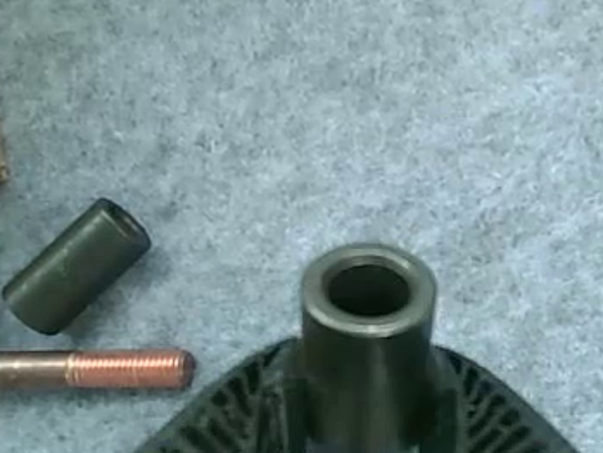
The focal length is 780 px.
Checking: how far is the point at <254, 4> from my camera right now in centimeters? Roughly is fine. Format: JSON

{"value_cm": 22}

Say which is more distant from the camera: the point at <315, 144> or the point at <49, 11>. Format: JSON

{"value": "point at <49, 11>"}

I'd like the distance from the camera to the point at <75, 165>. Measure in centimeters. Roughly is fine. Format: JSON

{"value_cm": 23}

How far off is the point at <152, 146> from whoever took this picture in centimeters? Roughly is fine. Format: JSON

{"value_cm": 22}

which one closer to camera, the point at <460, 135> or the point at <38, 175>? Format: JSON

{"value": "point at <460, 135>"}

